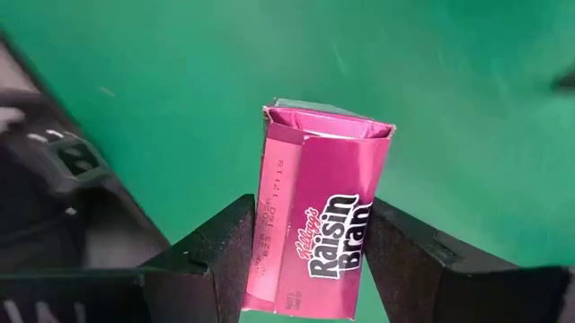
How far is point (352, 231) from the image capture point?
0.313 feet

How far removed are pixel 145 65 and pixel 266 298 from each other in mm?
285

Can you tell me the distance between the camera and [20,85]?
32.8 cm

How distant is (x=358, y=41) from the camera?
26.4cm

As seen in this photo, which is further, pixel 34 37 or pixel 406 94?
pixel 34 37

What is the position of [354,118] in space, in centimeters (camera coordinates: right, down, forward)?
(2.2, -1.3, 9.2)

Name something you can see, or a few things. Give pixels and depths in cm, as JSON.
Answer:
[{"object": "pink Raisin Bran cereal box", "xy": [319, 215], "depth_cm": 9.5}]

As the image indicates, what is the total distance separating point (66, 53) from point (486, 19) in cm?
41.3

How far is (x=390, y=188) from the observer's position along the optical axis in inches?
11.42

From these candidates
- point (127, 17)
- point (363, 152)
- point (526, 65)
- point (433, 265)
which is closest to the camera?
point (433, 265)

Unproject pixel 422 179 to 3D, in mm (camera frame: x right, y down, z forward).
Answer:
(134, 19, 282)

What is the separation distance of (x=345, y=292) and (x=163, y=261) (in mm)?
66

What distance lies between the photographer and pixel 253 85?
289 millimetres

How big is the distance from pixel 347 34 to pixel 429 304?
0.815 ft

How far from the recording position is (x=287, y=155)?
0.092 meters

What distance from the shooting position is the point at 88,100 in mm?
325

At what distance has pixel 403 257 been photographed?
0.074m

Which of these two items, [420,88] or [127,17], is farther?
[127,17]
